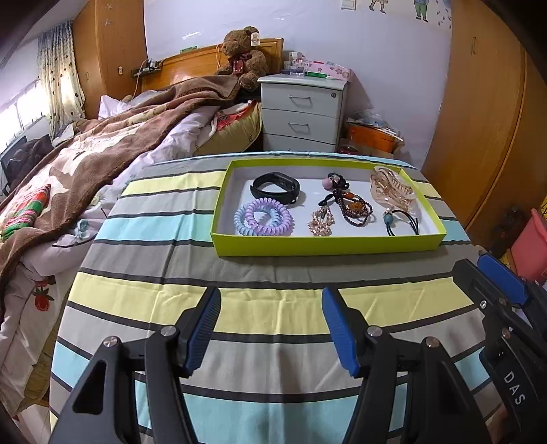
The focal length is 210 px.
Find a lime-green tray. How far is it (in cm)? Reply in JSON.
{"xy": [325, 246], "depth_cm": 20.2}
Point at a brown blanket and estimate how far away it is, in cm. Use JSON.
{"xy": [102, 143], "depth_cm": 68.7}
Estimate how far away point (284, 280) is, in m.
0.199
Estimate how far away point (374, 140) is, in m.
1.001
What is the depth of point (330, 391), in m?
0.128
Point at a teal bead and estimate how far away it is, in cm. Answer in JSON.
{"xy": [388, 218], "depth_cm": 23.8}
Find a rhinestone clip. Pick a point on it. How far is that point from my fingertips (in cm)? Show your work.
Where the fingertips would meet: pixel (269, 289), depth ≈ 13.1 cm
Rhinestone clip: pixel (320, 222), depth ≈ 24.5 cm
Forward = object depth − fingertip depth = 24.5 − 13.1 = 11.4 cm
Right of the fingertips ≈ 6.0 cm
Down from the fingertips ≈ -5.0 cm
Straight-line distance = √(forward² + right² + down²) = √(11.4² + 6.0² + (-5.0)²) = 13.8 cm
